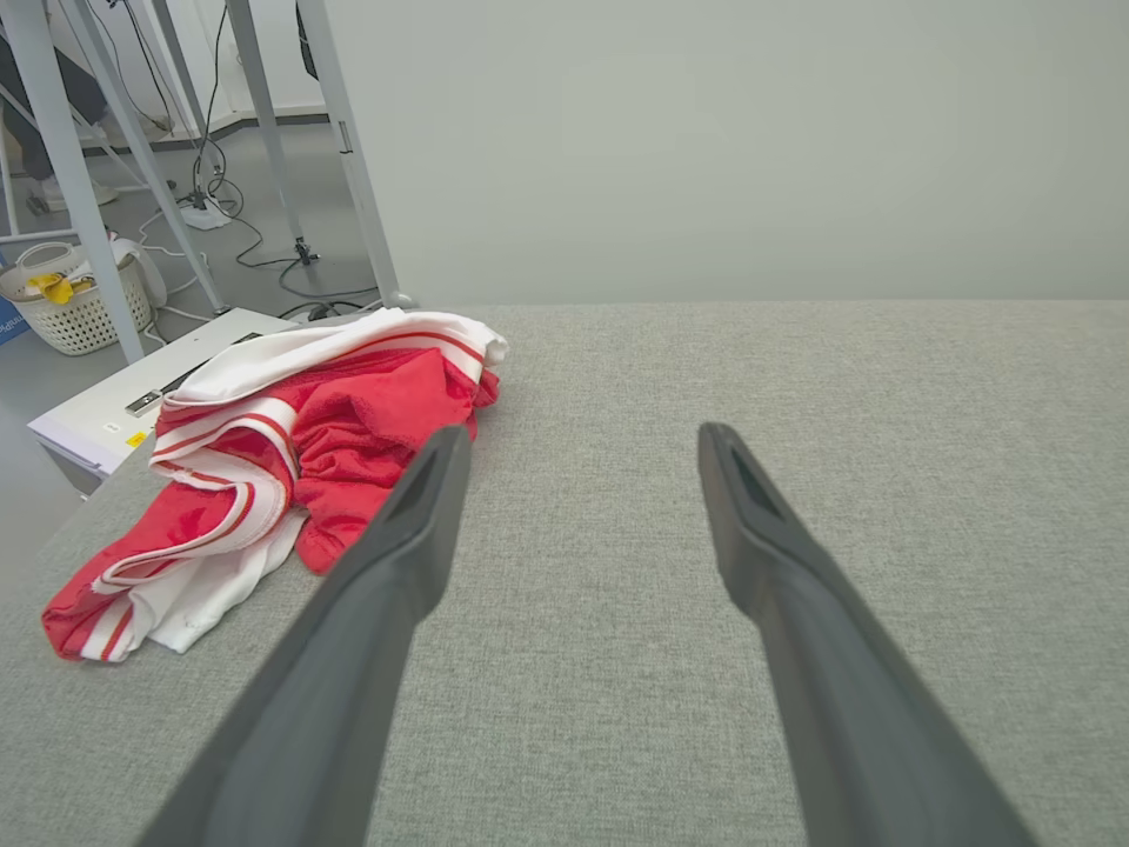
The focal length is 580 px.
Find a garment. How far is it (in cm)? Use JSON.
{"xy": [293, 431], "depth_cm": 25.6}
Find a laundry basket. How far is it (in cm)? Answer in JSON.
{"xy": [73, 325], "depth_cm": 103.2}
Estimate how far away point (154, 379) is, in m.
0.712
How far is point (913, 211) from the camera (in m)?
0.549
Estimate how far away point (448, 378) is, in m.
0.285
